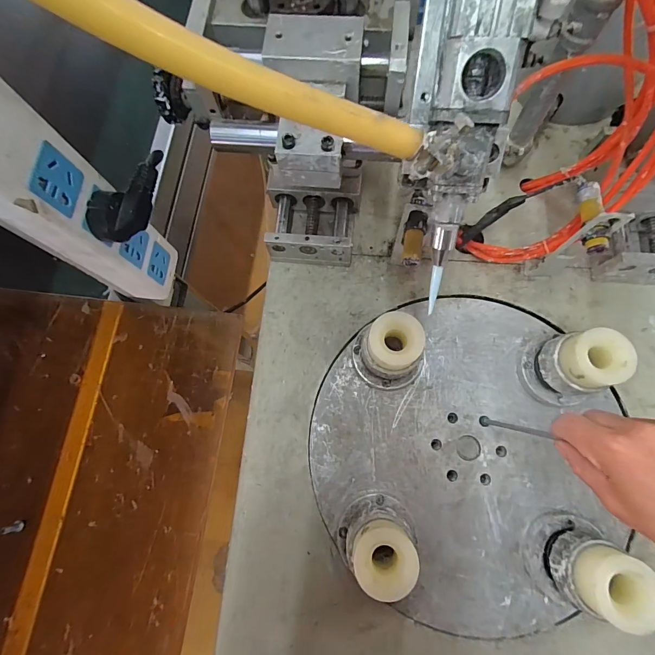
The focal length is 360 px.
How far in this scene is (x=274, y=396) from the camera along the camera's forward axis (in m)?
0.422

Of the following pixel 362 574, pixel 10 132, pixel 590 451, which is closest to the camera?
pixel 10 132

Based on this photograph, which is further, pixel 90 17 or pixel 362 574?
pixel 362 574

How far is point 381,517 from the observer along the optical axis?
0.334 meters

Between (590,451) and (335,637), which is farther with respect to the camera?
(335,637)

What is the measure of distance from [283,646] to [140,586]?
151mm

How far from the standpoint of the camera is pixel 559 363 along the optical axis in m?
0.359

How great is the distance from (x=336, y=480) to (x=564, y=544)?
0.718 feet

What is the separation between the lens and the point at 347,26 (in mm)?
255

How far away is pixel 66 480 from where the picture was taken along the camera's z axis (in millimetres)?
362

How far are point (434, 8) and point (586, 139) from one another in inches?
16.10

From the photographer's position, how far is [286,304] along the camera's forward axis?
0.449 meters

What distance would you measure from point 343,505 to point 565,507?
0.232 meters

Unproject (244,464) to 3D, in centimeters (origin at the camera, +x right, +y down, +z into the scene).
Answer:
(-9.2, 15.2, 40.3)

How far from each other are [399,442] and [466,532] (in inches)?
4.36

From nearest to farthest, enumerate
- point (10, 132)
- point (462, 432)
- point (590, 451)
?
point (10, 132) → point (590, 451) → point (462, 432)

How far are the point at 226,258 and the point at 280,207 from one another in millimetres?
1069

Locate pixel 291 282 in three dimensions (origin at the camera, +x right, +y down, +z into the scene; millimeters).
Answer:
(-45, -57, 457)

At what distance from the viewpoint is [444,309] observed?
0.443m

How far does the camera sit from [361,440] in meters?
0.408

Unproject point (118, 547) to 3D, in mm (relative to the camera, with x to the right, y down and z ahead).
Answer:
(-198, 208, 344)

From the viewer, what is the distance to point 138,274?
1.030ft

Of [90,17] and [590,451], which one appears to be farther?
[590,451]
